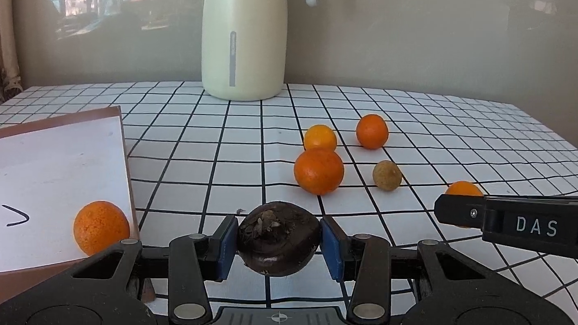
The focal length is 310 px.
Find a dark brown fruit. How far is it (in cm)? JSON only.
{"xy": [278, 237], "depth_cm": 12.7}
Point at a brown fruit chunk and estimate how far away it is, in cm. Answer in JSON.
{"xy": [387, 176], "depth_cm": 25.6}
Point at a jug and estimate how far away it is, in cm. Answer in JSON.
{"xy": [244, 10], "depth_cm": 38.2}
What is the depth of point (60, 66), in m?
0.514
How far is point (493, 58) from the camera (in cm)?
55.7
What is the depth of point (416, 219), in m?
0.230
